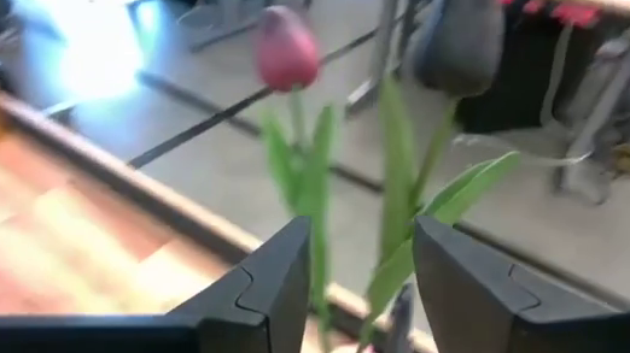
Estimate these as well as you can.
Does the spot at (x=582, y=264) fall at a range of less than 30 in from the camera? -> no
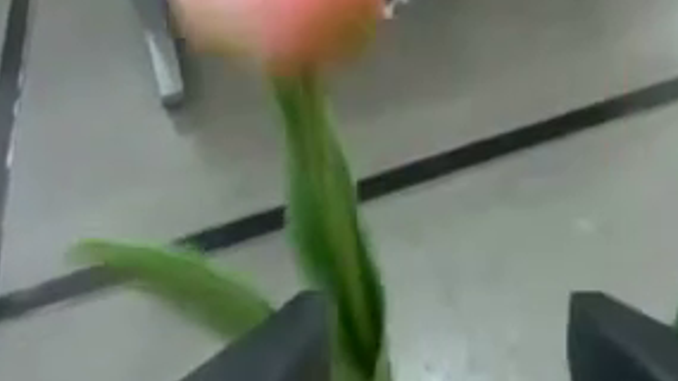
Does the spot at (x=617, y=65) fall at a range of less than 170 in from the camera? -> yes
